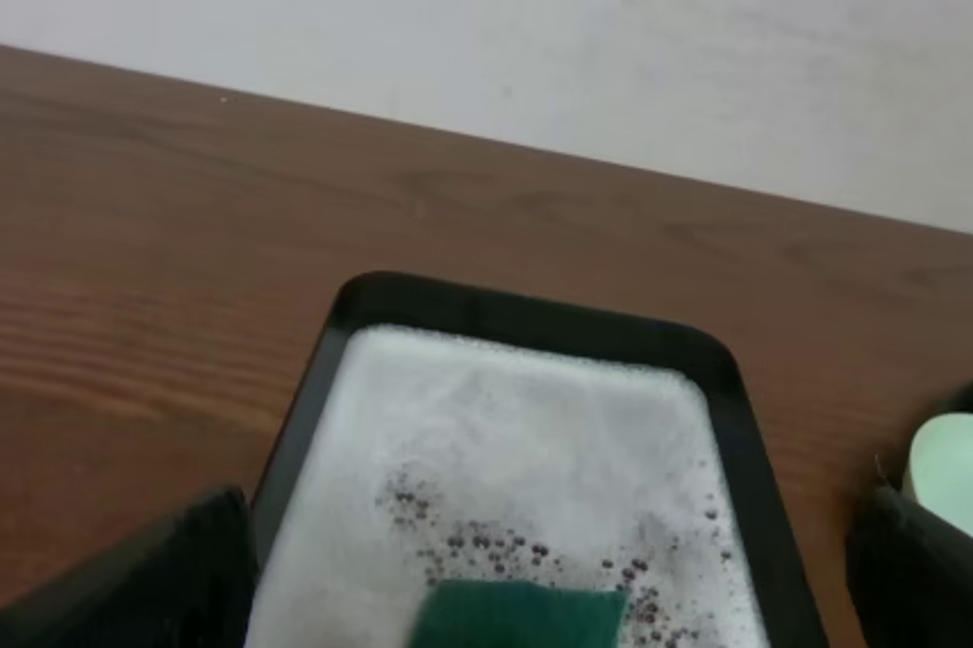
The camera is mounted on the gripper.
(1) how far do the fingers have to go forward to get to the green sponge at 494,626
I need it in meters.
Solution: 0.083
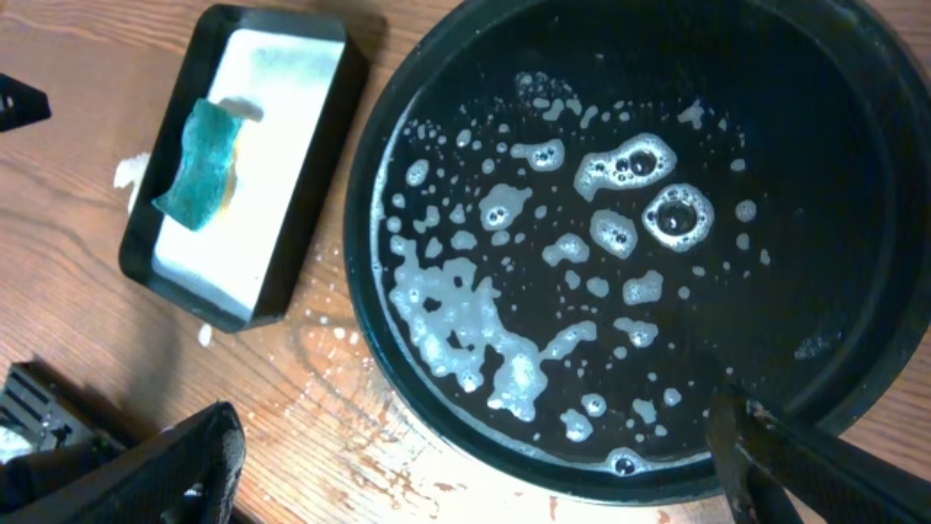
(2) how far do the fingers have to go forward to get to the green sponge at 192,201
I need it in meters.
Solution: 0.334
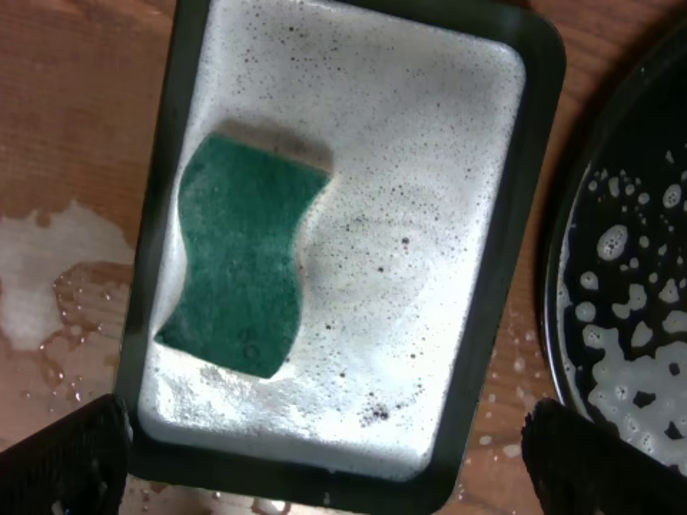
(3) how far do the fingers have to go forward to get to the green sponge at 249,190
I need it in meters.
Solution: 0.152
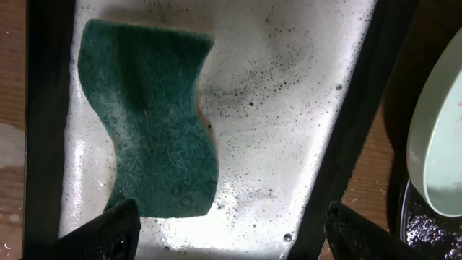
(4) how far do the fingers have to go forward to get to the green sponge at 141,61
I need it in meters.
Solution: 0.061
